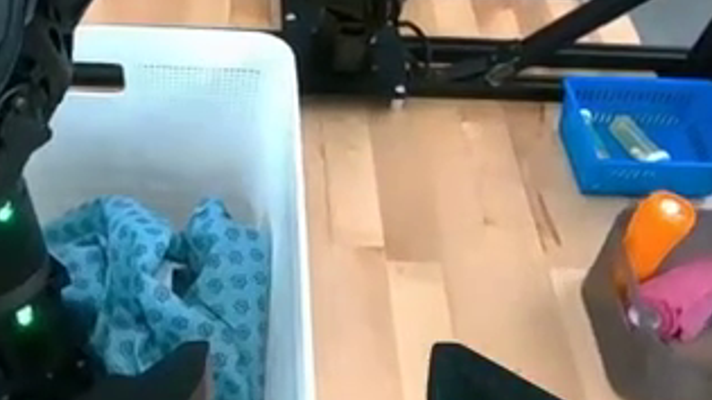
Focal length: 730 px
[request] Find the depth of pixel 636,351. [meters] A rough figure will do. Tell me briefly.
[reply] The range from the camera to pixel 636,351 is 0.57 m.
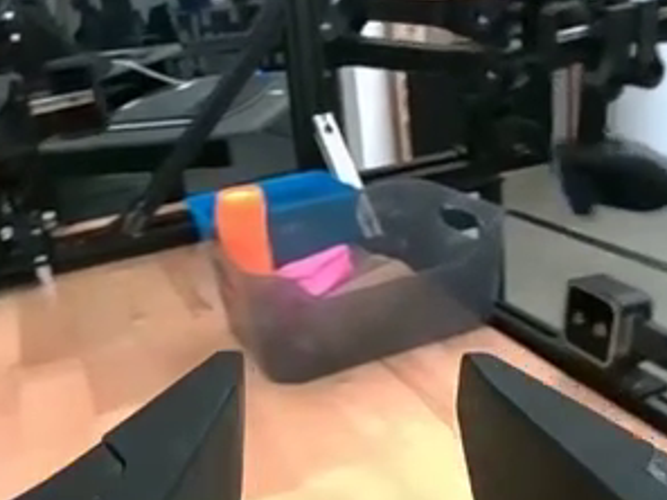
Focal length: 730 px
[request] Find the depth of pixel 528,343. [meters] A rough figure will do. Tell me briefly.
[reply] The range from the camera to pixel 528,343 is 0.48 m.
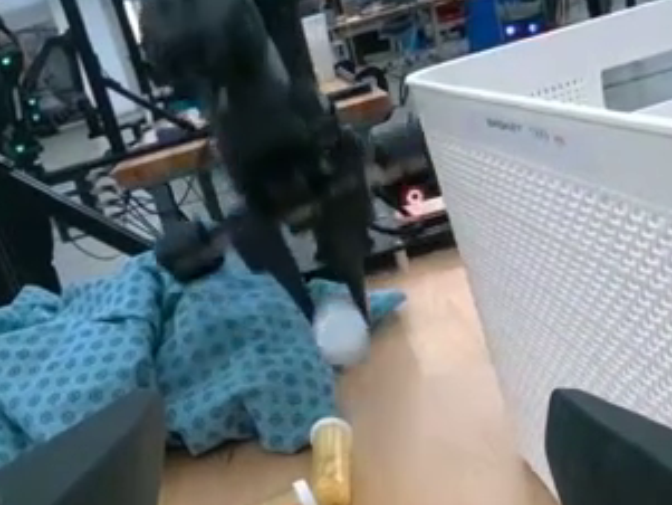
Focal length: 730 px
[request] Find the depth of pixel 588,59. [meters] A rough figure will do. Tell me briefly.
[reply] The range from the camera to pixel 588,59 is 0.38 m.
